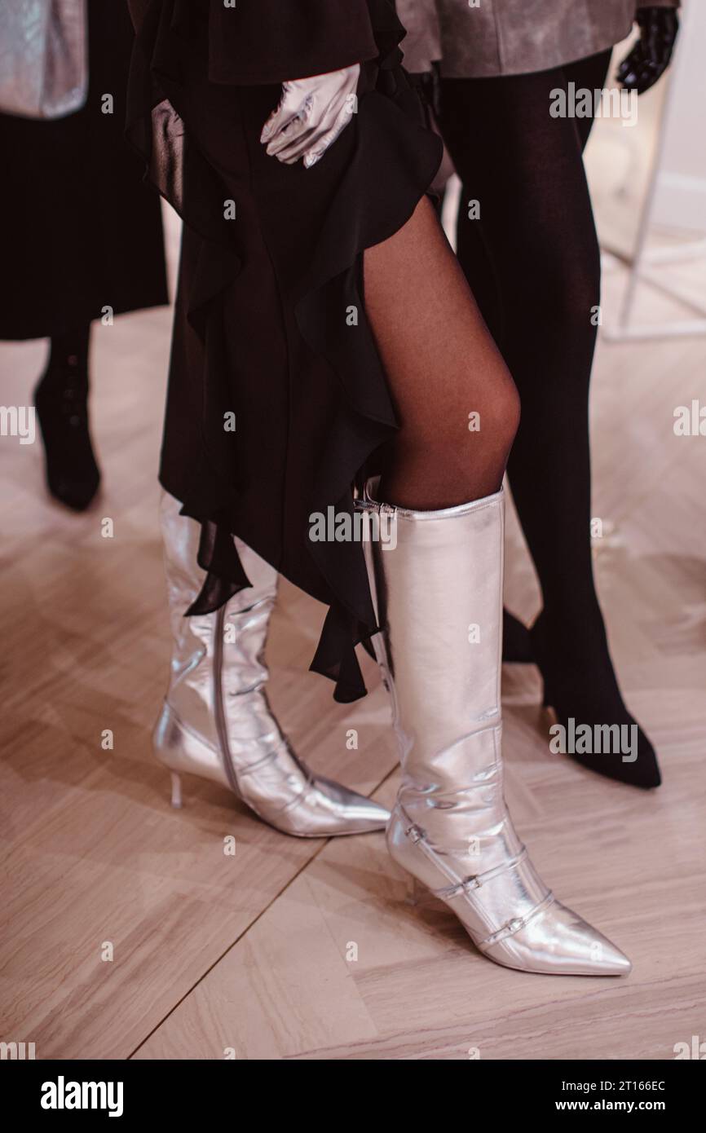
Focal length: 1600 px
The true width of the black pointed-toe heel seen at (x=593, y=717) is 9 cm.
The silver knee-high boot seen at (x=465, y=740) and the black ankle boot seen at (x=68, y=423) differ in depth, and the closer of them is the silver knee-high boot.
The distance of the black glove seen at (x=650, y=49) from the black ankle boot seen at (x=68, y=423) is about 93 cm.
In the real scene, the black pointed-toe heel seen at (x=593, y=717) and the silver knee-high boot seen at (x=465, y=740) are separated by 32 cm, point to point.
